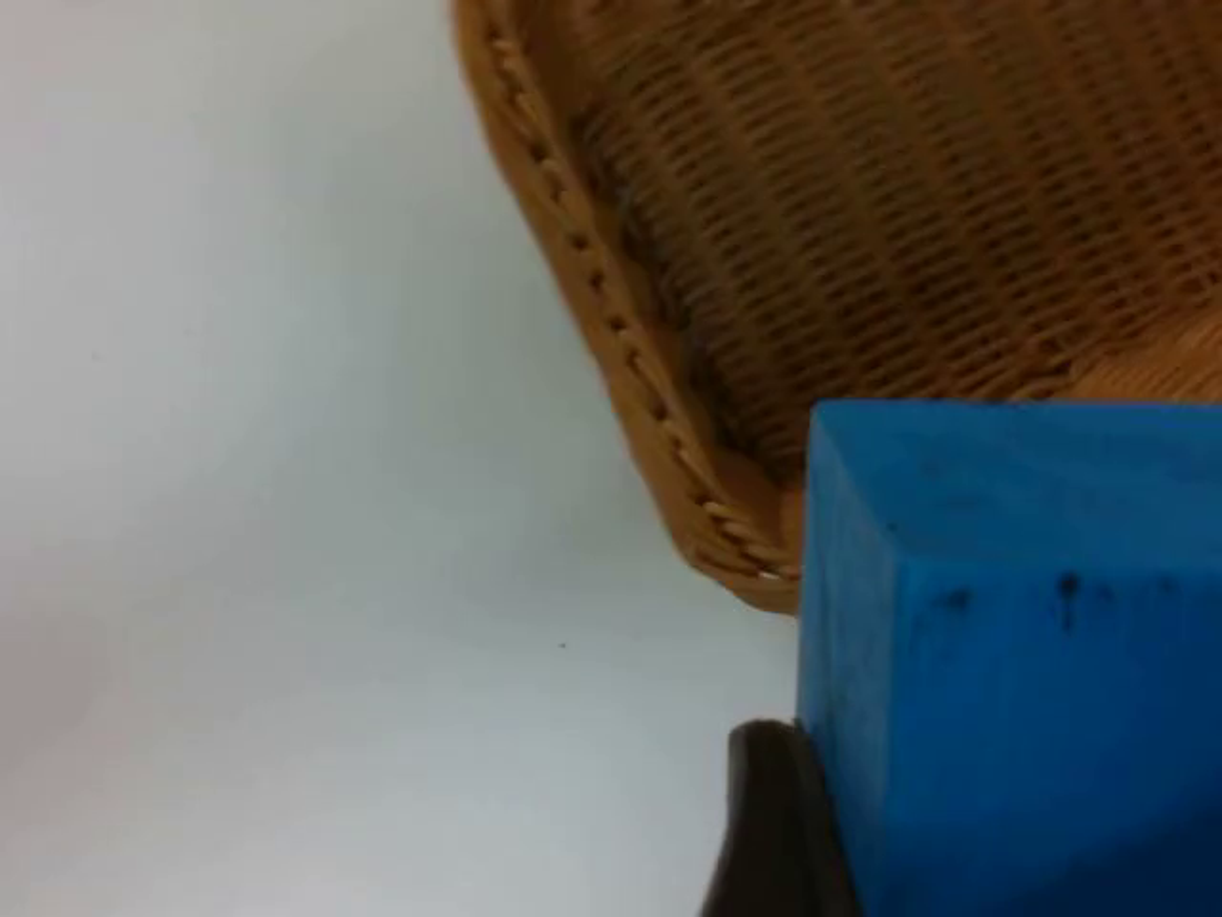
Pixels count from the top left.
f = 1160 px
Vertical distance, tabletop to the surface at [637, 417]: 0.066 meters
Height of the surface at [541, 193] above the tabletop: 0.064 meters
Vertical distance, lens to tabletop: 0.325 meters
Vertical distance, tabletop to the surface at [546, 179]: 0.065 meters
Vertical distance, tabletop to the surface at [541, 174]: 0.065 meters
